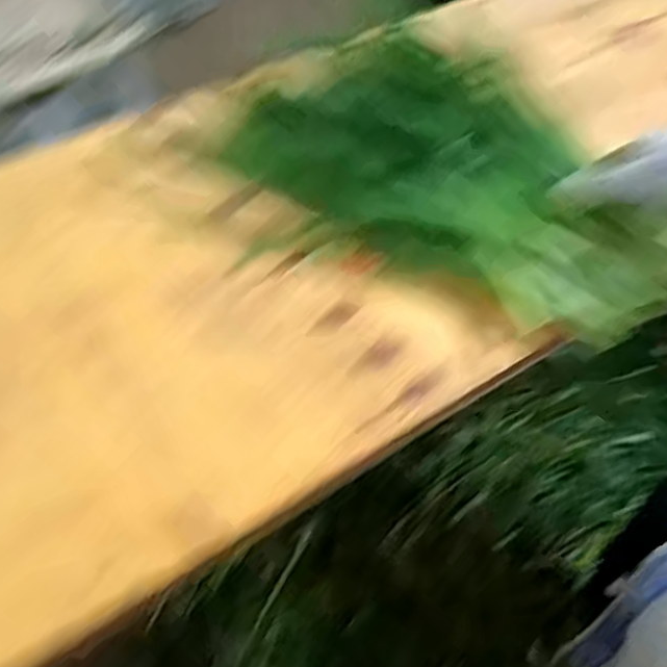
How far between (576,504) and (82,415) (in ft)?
2.532

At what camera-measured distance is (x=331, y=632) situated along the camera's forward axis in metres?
0.867

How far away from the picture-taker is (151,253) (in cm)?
59.6

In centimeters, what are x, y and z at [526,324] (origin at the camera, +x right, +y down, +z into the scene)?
(13.8, -0.6, 49.2)

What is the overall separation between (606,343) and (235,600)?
748mm

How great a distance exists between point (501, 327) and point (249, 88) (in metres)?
0.404

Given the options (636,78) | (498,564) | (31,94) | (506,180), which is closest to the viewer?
(506,180)

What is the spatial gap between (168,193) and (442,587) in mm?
596

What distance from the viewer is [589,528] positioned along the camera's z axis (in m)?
0.993

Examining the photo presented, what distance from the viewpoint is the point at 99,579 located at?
0.408 m

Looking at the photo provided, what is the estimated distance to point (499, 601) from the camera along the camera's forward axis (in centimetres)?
89.5

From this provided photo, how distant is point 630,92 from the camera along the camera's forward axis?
2.539ft

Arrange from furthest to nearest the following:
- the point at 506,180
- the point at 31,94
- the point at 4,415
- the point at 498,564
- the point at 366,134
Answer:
the point at 31,94, the point at 498,564, the point at 366,134, the point at 506,180, the point at 4,415

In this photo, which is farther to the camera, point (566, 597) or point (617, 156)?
point (566, 597)

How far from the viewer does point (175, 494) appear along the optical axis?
437mm

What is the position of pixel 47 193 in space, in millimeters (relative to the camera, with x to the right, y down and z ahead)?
(-260, -127, 656)

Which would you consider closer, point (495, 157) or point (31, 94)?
point (495, 157)

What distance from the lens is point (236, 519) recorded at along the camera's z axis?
0.430 m

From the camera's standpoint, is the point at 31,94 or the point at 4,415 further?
the point at 31,94

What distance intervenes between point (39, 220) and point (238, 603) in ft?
2.132

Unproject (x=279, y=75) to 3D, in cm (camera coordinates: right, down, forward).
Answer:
(-5.4, -26.1, 72.4)

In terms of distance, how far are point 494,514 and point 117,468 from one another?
0.636 metres

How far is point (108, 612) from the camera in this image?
0.396 metres
